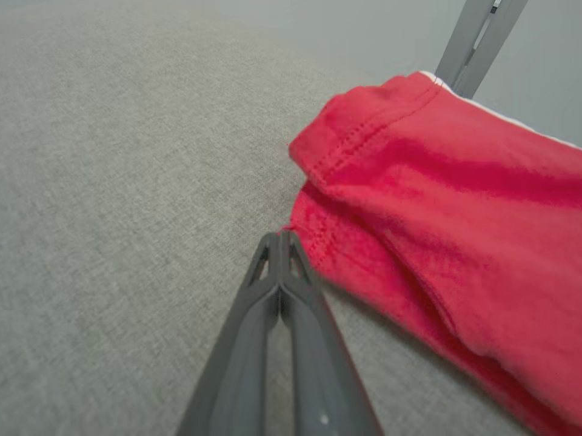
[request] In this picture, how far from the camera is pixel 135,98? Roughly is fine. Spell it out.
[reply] Nineteen centimetres
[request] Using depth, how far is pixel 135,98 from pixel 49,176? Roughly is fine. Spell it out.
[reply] Eight centimetres
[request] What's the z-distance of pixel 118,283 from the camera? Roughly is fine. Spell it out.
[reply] Eleven centimetres
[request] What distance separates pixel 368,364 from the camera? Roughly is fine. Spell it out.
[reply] Ten centimetres
